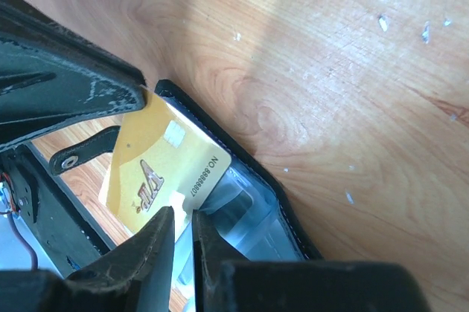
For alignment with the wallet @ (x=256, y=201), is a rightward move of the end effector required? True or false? True.
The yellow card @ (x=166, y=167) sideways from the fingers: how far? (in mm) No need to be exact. left: 8
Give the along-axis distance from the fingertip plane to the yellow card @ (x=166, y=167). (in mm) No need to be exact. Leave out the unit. 16
